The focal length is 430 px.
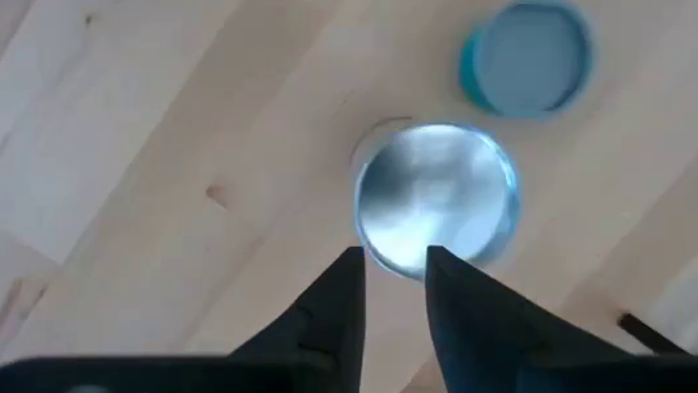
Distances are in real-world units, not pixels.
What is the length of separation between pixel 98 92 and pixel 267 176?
0.11m

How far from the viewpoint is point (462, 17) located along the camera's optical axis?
251 mm

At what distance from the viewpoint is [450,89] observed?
259 millimetres

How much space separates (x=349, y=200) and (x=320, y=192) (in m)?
0.02

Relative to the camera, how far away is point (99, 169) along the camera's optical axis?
26.2 centimetres

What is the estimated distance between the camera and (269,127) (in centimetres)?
26.0

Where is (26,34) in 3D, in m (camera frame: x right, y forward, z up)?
(-0.189, 0.246, 0.095)

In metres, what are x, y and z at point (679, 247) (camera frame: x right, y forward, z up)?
(0.221, 0.281, -0.034)

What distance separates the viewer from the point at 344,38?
0.825 feet

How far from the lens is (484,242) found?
0.575ft

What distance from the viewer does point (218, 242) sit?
0.27m

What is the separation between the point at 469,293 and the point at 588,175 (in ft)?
0.77

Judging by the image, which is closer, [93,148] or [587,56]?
[587,56]

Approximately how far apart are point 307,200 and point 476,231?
12.3cm

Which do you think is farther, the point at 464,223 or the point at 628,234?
the point at 628,234

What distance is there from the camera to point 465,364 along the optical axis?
7.8 centimetres

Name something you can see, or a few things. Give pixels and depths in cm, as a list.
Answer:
- teal-topped can (527, 54): 23.1 cm
